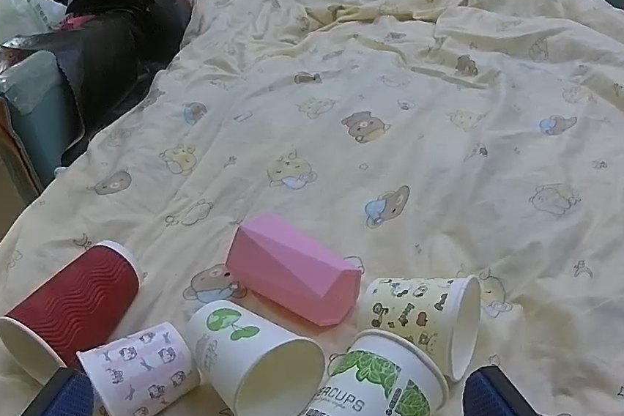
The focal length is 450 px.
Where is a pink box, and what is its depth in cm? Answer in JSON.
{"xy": [281, 263], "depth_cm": 33.1}
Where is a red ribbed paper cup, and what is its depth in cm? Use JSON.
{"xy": [74, 313], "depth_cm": 32.3}
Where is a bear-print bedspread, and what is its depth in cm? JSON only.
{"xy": [448, 111], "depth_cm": 53.7}
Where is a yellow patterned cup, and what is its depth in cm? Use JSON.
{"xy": [432, 313], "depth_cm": 25.9}
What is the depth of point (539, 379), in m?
0.258
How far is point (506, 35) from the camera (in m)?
0.706
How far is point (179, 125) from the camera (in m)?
0.619
